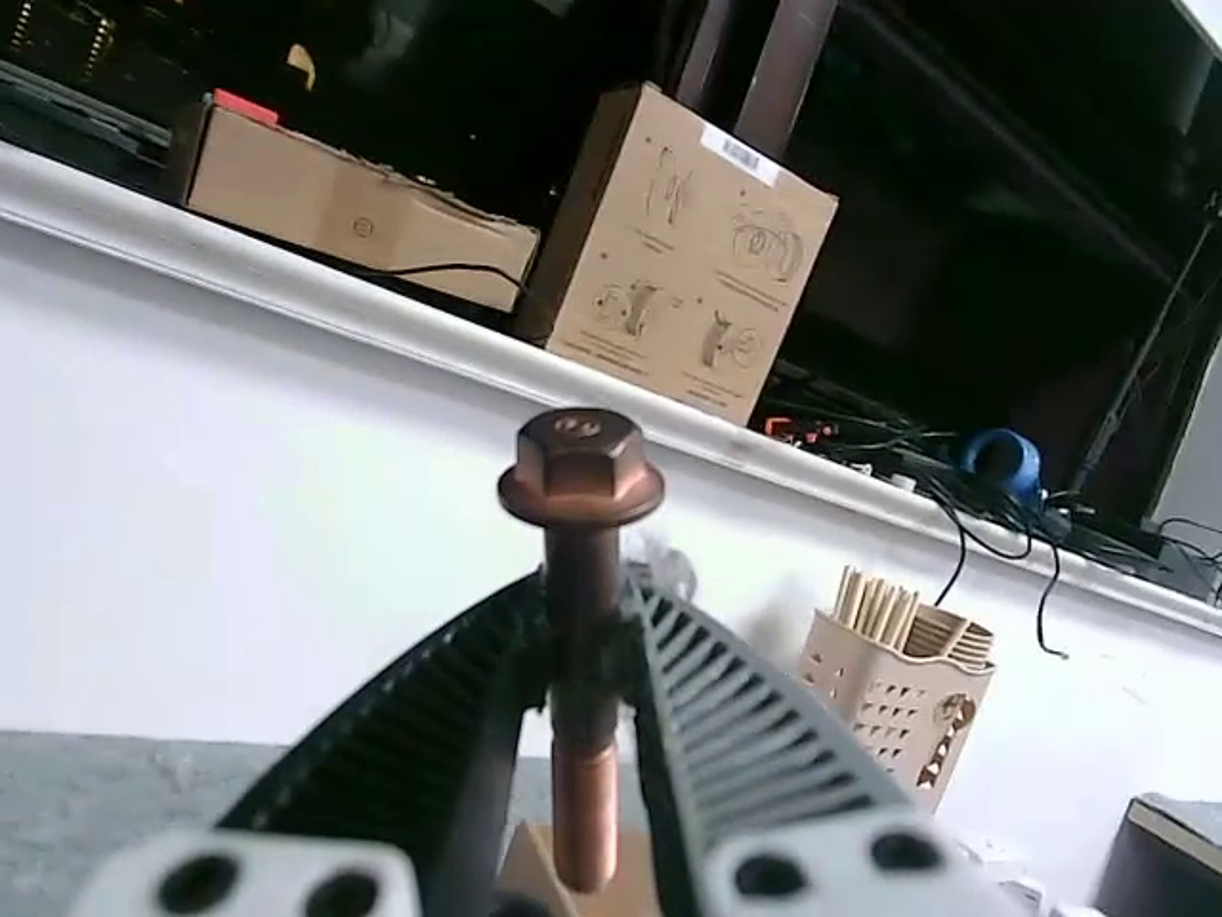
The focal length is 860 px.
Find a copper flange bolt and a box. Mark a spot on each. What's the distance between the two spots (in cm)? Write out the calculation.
Copper flange bolt: pixel (583, 482), depth ~ 11.2 cm
Box: pixel (684, 239), depth ~ 55.8 cm
Gap across the image ~ 15.4 cm
Depth gap = 55.8 - 11.2 = 44.6 cm
Distance = sqrt(gap across the image**2 + depth gap**2) = sqrt(15.4**2 + 44.6**2) = 47.2 cm
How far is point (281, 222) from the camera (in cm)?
41.5
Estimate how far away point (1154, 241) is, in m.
0.949
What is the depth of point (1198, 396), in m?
0.973
